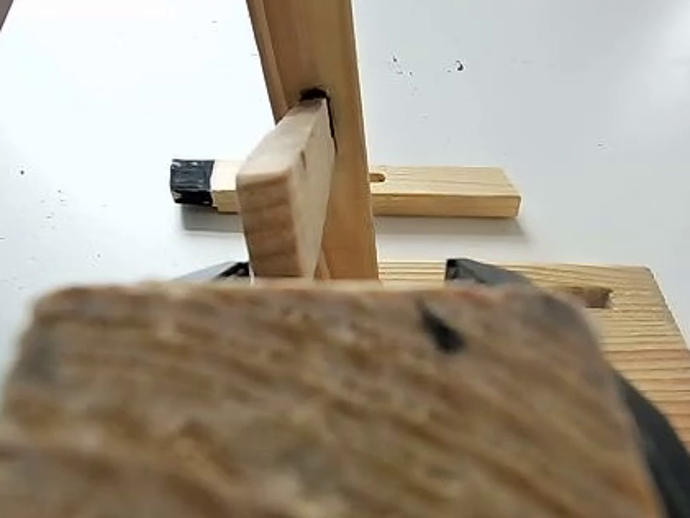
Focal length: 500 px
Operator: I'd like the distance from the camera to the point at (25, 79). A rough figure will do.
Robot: The depth is 41 cm.
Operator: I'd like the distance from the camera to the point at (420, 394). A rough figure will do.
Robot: The depth is 6 cm.
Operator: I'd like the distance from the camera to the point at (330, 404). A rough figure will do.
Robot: The depth is 5 cm.
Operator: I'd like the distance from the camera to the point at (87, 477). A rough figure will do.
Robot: The depth is 5 cm.
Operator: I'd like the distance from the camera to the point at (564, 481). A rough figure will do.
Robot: The depth is 5 cm.
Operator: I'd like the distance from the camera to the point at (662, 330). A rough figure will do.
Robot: The depth is 25 cm.
